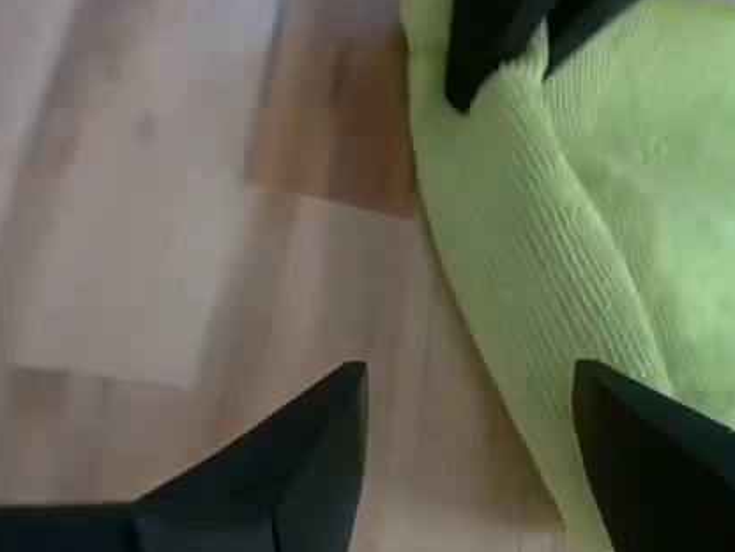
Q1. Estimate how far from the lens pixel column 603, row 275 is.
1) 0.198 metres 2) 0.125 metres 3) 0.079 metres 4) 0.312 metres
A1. 2

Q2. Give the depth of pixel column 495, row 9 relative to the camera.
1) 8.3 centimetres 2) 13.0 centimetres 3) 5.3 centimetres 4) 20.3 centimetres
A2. 2

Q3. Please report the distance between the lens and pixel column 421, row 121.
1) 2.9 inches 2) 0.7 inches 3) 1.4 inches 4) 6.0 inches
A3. 4

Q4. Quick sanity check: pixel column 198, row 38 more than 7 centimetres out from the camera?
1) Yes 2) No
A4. 1

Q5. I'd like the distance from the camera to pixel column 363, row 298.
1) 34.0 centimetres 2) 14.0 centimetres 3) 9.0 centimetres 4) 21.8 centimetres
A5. 2

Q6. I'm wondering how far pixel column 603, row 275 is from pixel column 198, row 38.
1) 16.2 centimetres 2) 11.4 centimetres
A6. 2

